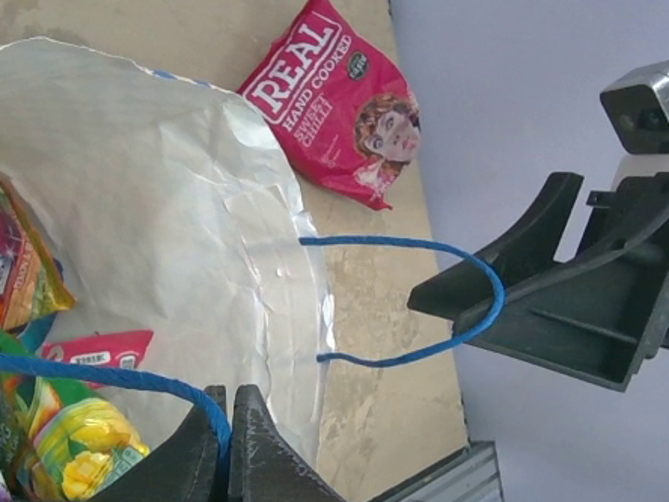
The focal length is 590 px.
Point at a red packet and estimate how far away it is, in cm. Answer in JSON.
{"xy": [335, 94], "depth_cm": 64.8}
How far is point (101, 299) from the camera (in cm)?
43.8
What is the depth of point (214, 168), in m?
0.34
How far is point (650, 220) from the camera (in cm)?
25.5
